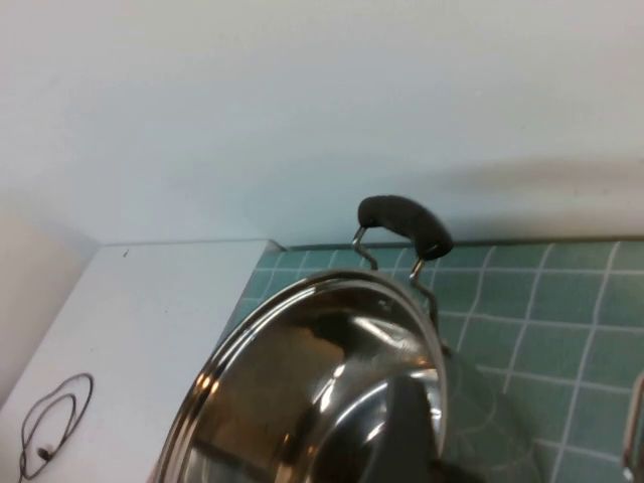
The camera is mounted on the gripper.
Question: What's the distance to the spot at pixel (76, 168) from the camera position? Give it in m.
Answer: Its depth is about 0.819 metres.

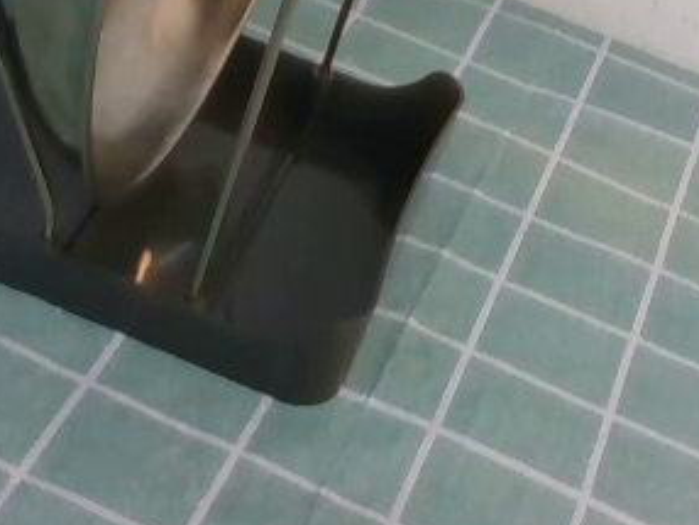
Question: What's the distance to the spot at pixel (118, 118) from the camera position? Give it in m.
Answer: Its depth is about 0.438 metres.

